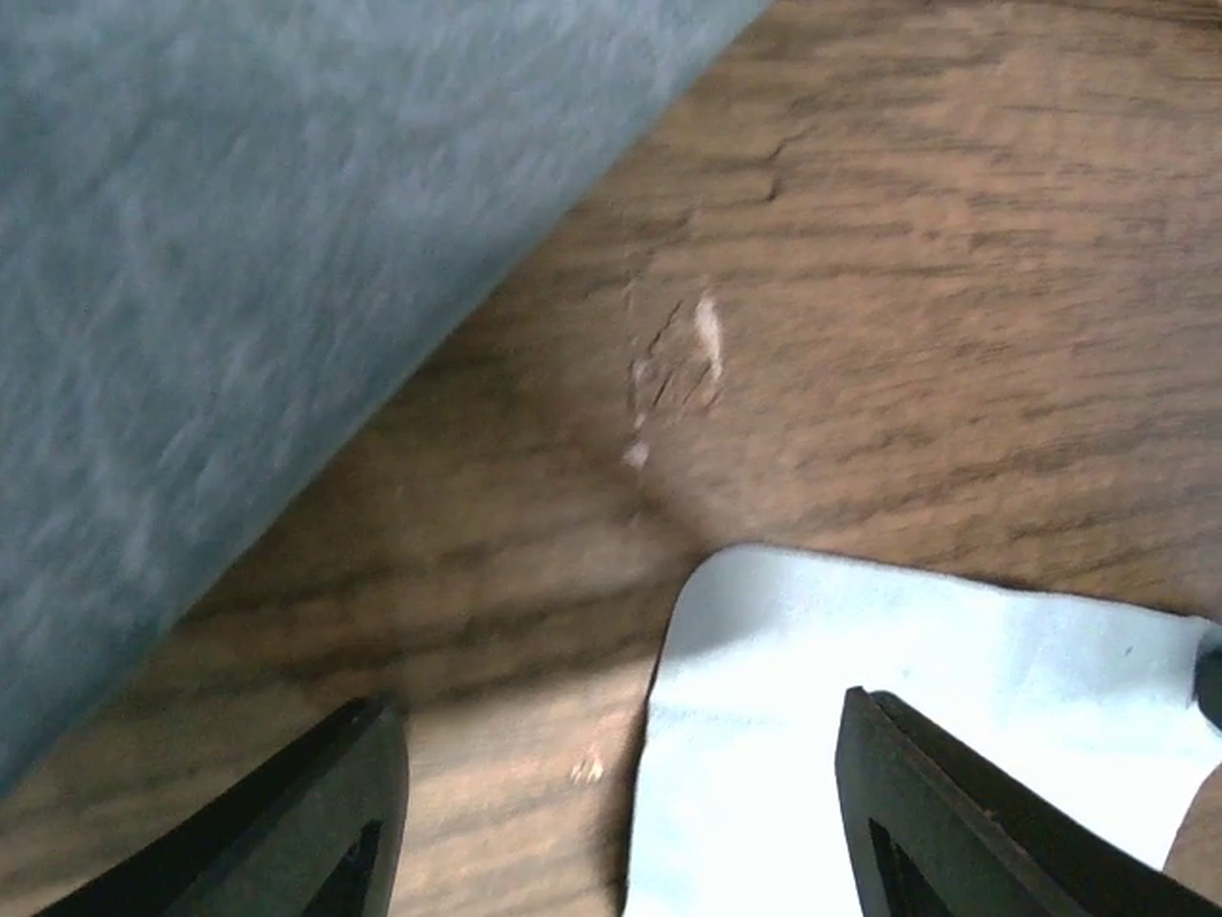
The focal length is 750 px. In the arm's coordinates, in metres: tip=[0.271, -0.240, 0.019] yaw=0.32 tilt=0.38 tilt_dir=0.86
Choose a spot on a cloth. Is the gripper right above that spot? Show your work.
Cloth: at (1066, 688)
Spot straight below the gripper: (595, 691)
Error right in the image ≈ 0.092 m
Error up in the image ≈ -0.019 m
Image right, in the arm's axes = (cos(yaw), sin(yaw)) = (cos(0.32), sin(0.32)) = (0.949, 0.315)
Image up, in the arm's axes = (-sin(yaw), cos(yaw)) = (-0.315, 0.949)
Move = error right × image right + error up × image up = 0.092 × (0.949, 0.315) + (-0.019) × (-0.315, 0.949) = (0.093, 0.011) m
New position = tip + move = (0.271, -0.240) + (0.093, 0.011) = (0.364, -0.229) m
Length of the move = √(0.093² + 0.011²) = 0.094 m
Lined up (within 0.02 m)? 0.094 ≥ 0.02, so no
